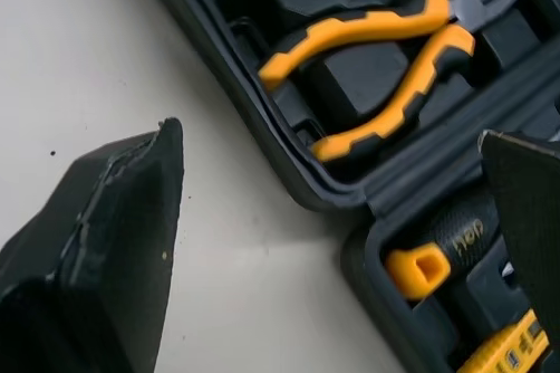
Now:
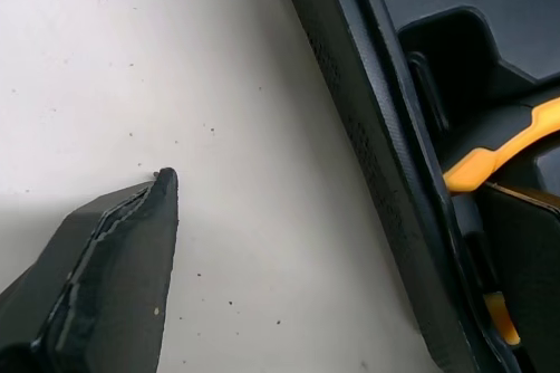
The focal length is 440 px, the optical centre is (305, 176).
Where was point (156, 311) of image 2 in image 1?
on the gripper
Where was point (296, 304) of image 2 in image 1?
[189, 178]
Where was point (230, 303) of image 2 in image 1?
hidden
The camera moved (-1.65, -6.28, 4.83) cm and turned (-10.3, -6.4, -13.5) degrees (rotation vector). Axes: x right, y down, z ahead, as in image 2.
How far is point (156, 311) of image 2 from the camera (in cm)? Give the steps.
In image 1: it moves with the camera, so can't triangulate
Depth ≈ 8.3 cm
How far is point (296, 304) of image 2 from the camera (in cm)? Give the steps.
In image 1: (189, 178)
Lens distortion: small
Without the rotation = (189, 178) rotated by (10.3, 6.4, 13.5) degrees = (250, 78)
Shift in y = 78 − 304 = -226 px
Pixels from centre = 78 − 176 = -98 px
Depth = (focal length × move down − pixels from centre × move ahead) ÷ shift = (440 × (-6.28) − (-98) × 4.83) ÷ (-226) = (-2763.2 − (-473.34)) ÷ (-226) = -2289.86 ÷ (-226) = 10.1 cm
